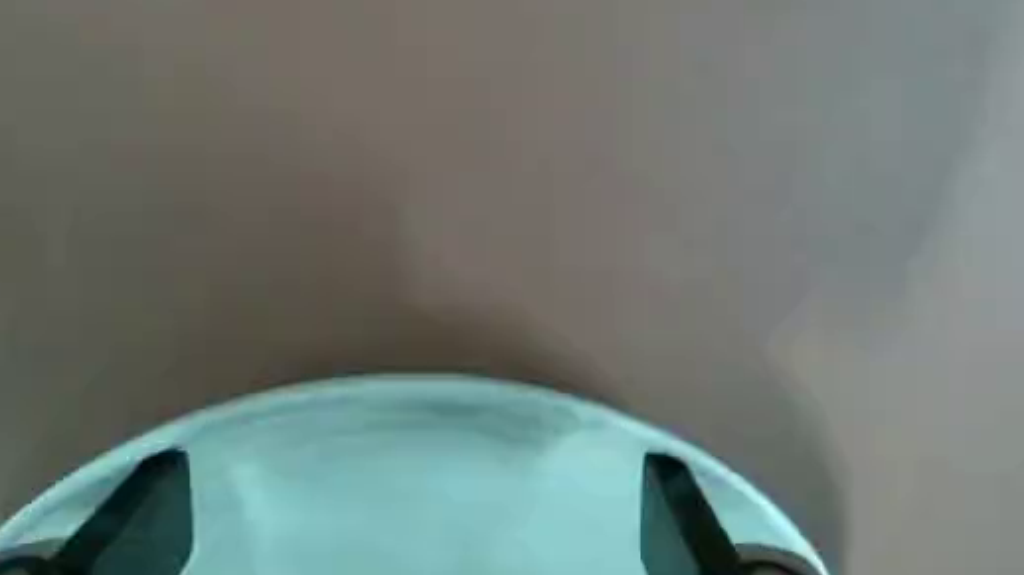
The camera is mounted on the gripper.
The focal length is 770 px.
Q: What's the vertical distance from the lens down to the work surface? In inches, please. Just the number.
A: 5.1
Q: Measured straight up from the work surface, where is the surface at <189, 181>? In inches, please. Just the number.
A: 0.0
